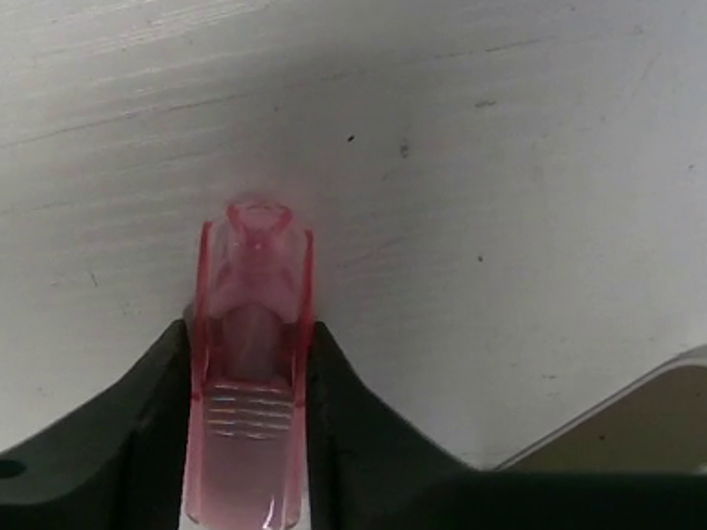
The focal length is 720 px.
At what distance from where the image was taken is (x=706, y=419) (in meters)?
0.14

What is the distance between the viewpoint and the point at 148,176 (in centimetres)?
12.6

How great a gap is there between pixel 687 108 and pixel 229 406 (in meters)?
0.10

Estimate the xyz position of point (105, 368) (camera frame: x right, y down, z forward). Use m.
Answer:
(-0.054, 0.022, 0.150)

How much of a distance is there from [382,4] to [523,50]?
0.02 meters

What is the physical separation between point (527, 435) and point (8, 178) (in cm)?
12.2

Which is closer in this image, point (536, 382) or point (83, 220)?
point (83, 220)

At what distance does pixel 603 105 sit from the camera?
12.3 centimetres

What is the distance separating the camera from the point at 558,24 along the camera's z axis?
115 mm

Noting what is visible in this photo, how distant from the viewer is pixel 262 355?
13.8cm

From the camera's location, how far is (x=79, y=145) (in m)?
0.12

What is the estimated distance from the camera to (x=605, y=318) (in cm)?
14.7

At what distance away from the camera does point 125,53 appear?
0.373 ft

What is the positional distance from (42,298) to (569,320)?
106mm

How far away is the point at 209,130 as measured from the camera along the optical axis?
122mm

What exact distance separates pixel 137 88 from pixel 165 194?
2.0 cm

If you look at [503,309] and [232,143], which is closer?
[232,143]

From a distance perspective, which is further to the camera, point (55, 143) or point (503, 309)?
point (503, 309)

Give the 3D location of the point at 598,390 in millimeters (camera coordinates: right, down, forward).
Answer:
(52, 27, 158)

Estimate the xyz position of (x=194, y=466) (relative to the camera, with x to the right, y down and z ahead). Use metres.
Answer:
(-0.034, 0.043, 0.150)

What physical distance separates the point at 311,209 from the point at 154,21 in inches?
1.66
